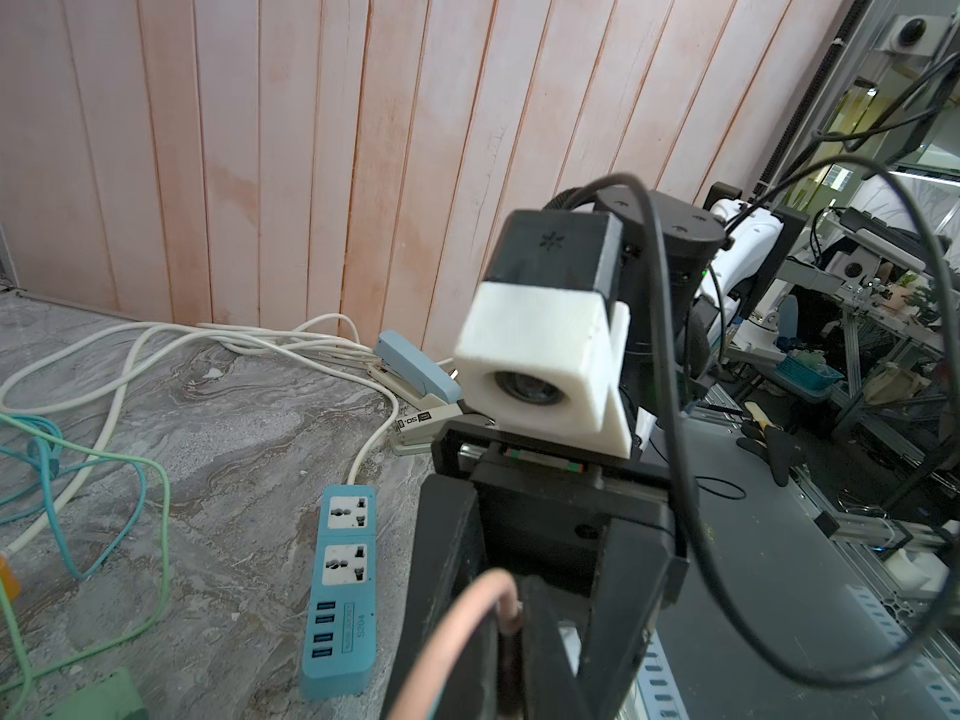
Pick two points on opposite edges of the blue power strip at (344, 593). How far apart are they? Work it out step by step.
Actual size ≈ 5.0 cm
Edges: (311, 590), (376, 597)
Size in the image = √((376 - 311)² + (597 - 590)²) = 65 px
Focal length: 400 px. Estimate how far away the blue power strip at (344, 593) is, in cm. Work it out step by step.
Depth = focal length × actual size / size in the image = 400 × 5.0 / 65 = 30.8 cm
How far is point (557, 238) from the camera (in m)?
0.097
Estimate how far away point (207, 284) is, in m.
0.581
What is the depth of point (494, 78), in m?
0.502
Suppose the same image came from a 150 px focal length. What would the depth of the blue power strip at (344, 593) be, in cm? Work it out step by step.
Depth = focal length × actual size / size in the image = 150 × 5.0 / 65 = 11.5 cm
